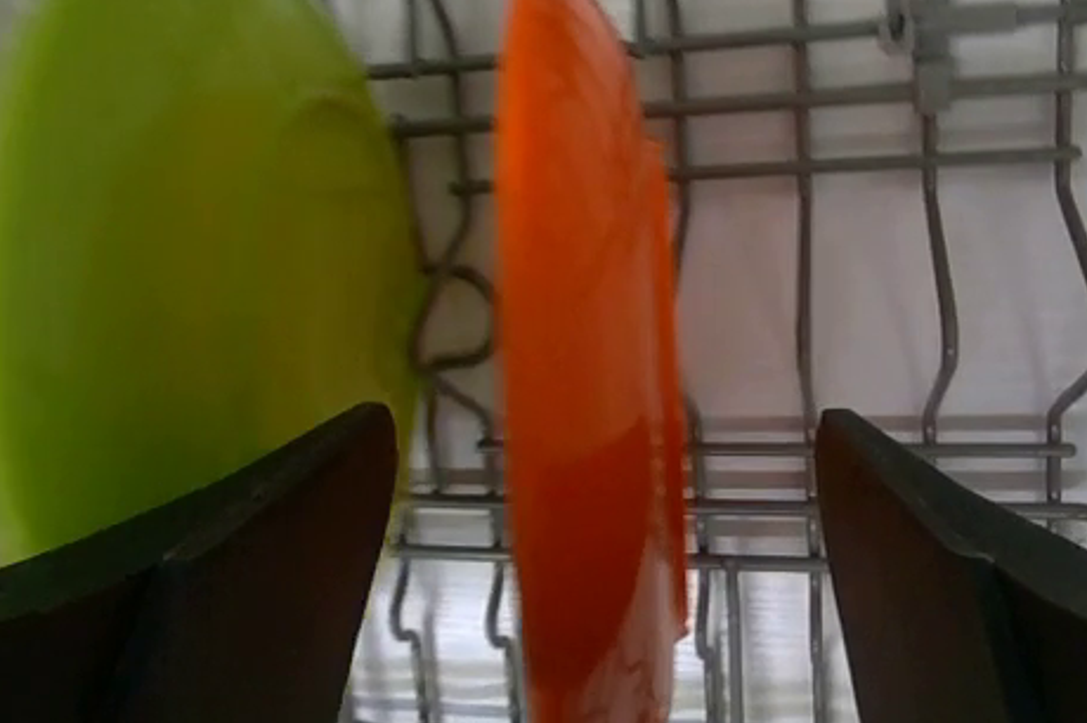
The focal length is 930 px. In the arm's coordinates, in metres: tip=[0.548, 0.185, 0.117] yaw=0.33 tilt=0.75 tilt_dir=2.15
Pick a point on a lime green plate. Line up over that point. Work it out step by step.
Lime green plate: at (168, 223)
Going straight down, the gripper lands at: (601, 428)
Error right in the picture ≈ -0.051 m
Error up in the picture ≈ 0.034 m
Picture right, in the arm's axes = (cos(yaw), sin(yaw)) = (cos(0.33), sin(0.33)) = (0.946, 0.324)
Picture up, in the arm's axes = (-sin(yaw), cos(yaw)) = (-0.324, 0.946)
Move = error right * picture right + error up * picture up = -0.051 * (0.946, 0.324) + 0.034 * (-0.324, 0.946) = (-0.059, 0.016) m
New position = tip + move = (0.548, 0.185) + (-0.059, 0.016) = (0.489, 0.201) m
Length of the move = sqrt((-0.059)^2 + 0.016^2) = 0.061 m
Lined up to begin with (within 0.02 m)? 0.061 >= 0.02, so no
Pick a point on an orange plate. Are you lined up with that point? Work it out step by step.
Orange plate: at (582, 412)
Going straight down, the gripper lands at: (601, 428)
Error right in the picture ≈ 0.008 m (as if seen from straight overhead; perspective puts the point's pixel left of the landing spot)
Error up in the picture ≈ 0.013 m
Picture right, in the arm's axes = (cos(yaw), sin(yaw)) = (cos(0.33), sin(0.33)) = (0.946, 0.324)
Picture up, in the arm's axes = (-sin(yaw), cos(yaw)) = (-0.324, 0.946)
Move = error right * picture right + error up * picture up = 0.008 * (0.946, 0.324) + 0.013 * (-0.324, 0.946) = (0.003, 0.015) m
New position = tip + move = (0.548, 0.185) + (0.003, 0.015) = (0.551, 0.200) m
Length of the move = sqrt(0.003^2 + 0.015^2) = 0.015 m
Lined up (within 0.02 m)? 0.015 < 0.02, so yes
